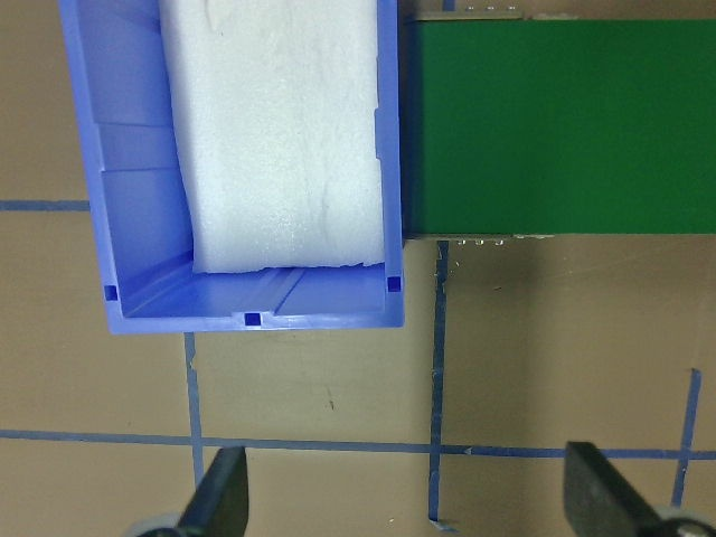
How far is the point at (539, 95) away from the point at (205, 465)?
A: 40 inches B: 18 inches C: 8 inches
Answer: B
Compute the depth of the point at (205, 465) in camera coordinates.
A: 21 inches B: 7 inches C: 12 inches
Answer: A
Find the depth of the point at (157, 213).
A: 9 inches B: 16 inches
Answer: B
Now determine: the point at (95, 62) or the point at (636, 344), which is farther from the camera?
A: the point at (95, 62) B: the point at (636, 344)
Answer: B
Which is closest to the camera between the point at (539, 95) and the point at (537, 336)?
A: the point at (537, 336) B: the point at (539, 95)
Answer: B
Say the depth of the point at (490, 271).
A: 18 inches B: 10 inches
Answer: A
How much distance lies between the point at (490, 271) and the point at (95, 62), point to point?
A: 14 inches B: 7 inches C: 3 inches D: 28 inches
Answer: A
Straight-line distance, the point at (636, 344) to the point at (537, 336)?
A: 4 inches B: 2 inches
Answer: A
